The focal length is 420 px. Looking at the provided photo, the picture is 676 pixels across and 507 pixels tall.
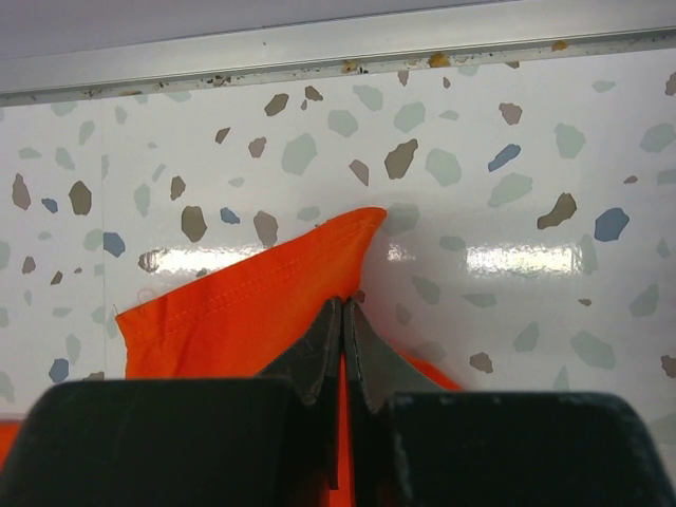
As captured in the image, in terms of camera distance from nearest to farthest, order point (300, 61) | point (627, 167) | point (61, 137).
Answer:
point (627, 167)
point (300, 61)
point (61, 137)

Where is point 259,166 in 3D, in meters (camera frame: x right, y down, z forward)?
(-0.044, -0.047, 0.208)

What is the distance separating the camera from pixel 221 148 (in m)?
0.212

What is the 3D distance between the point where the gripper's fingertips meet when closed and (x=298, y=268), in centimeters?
5.7

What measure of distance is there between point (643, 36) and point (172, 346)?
0.265m

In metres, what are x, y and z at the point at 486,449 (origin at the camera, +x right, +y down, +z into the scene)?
(0.010, 0.014, 0.031)

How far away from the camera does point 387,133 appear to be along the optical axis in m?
0.196

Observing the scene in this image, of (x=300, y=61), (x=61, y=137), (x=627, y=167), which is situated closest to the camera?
(x=627, y=167)

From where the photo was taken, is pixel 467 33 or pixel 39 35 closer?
pixel 467 33

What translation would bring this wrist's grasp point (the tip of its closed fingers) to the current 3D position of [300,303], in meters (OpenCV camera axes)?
(-0.020, 0.003, 0.046)

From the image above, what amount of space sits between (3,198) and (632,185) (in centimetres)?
32.8

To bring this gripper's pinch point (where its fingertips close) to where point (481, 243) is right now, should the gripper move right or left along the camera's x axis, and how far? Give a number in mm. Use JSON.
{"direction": "right", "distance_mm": 63}

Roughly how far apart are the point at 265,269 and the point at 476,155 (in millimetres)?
113

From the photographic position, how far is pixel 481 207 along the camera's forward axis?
0.619ft

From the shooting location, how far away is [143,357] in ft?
0.720

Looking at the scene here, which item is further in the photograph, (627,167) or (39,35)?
(39,35)

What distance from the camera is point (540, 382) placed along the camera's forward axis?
18.6 centimetres

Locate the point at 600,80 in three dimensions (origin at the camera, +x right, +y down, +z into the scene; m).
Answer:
(0.110, -0.078, 0.178)

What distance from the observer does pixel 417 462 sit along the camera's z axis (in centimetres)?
3.0

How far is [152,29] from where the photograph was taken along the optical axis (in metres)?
0.214

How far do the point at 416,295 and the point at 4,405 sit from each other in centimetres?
24.9

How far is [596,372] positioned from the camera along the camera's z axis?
18.2 cm

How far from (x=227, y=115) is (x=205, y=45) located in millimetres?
39

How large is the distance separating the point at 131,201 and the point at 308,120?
0.106 metres

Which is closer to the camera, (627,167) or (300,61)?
(627,167)

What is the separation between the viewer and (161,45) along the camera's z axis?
214mm

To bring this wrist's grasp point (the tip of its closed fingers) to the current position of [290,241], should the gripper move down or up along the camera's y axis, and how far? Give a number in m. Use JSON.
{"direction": "up", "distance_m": 0.027}
